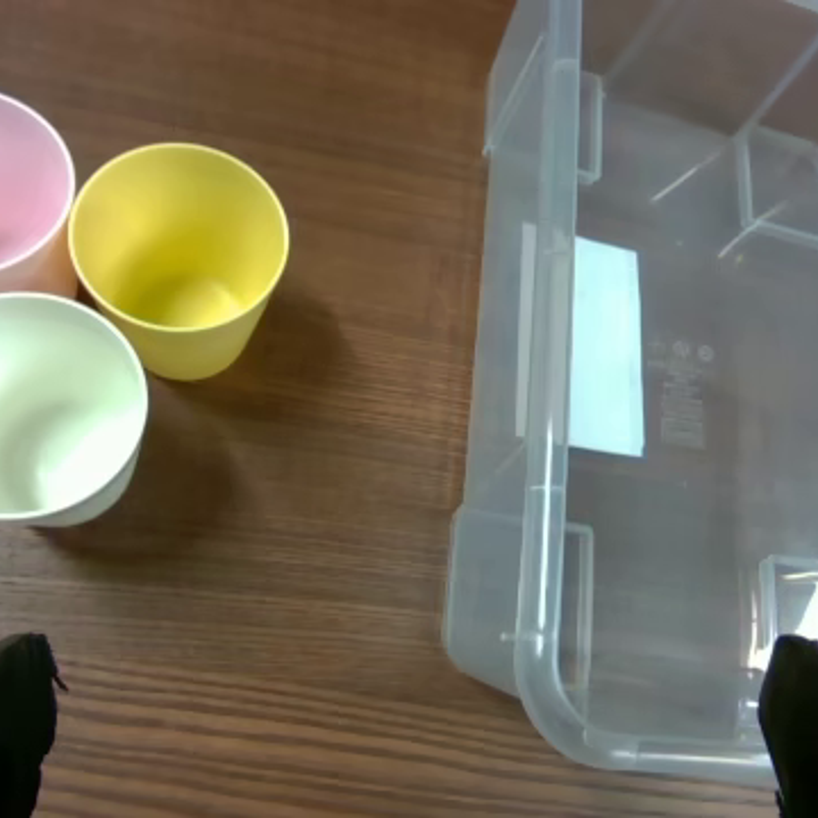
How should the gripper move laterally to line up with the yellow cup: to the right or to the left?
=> Left
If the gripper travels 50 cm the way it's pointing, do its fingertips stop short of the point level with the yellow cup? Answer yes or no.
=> No
